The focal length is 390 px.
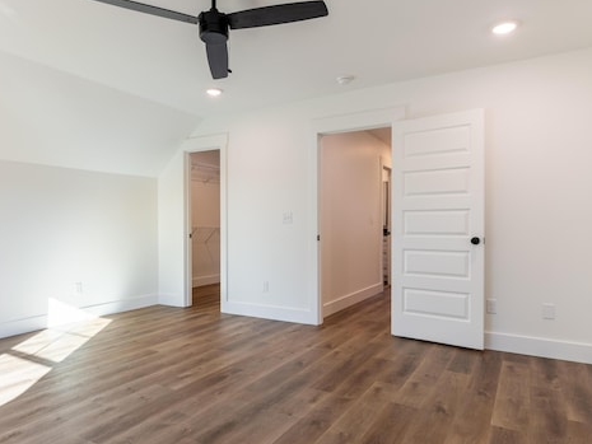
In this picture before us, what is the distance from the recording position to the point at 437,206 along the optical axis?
3628mm

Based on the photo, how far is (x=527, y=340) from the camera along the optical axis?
339 cm

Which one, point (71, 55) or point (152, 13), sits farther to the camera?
point (71, 55)

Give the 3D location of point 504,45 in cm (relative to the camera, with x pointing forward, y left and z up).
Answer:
(309, -161, 137)

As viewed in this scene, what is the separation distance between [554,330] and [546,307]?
190 millimetres

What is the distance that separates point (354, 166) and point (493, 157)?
2.19m

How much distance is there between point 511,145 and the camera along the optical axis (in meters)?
3.44

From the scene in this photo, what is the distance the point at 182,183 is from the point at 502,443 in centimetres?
443

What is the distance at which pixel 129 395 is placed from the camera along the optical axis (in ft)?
8.37

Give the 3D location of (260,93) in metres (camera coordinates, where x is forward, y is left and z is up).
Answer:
(4.12, 0.38, 1.36)

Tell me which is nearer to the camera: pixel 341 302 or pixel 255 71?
pixel 255 71

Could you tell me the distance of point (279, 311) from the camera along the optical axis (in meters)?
4.56

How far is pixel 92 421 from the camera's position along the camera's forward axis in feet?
7.24

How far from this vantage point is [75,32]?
8.88 feet

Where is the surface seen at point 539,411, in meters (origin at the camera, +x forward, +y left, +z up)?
(2.39, -1.43, -1.12)

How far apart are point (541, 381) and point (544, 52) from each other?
254 centimetres

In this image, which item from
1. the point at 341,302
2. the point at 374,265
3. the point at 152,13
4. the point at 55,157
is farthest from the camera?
the point at 374,265

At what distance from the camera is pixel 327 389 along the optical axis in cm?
267

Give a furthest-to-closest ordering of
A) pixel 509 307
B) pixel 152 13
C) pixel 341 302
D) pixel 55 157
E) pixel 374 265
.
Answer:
1. pixel 374 265
2. pixel 341 302
3. pixel 55 157
4. pixel 509 307
5. pixel 152 13

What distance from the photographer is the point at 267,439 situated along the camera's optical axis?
2.05m

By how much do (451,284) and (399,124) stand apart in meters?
1.56

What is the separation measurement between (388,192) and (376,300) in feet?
7.78

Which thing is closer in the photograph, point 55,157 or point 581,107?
point 581,107
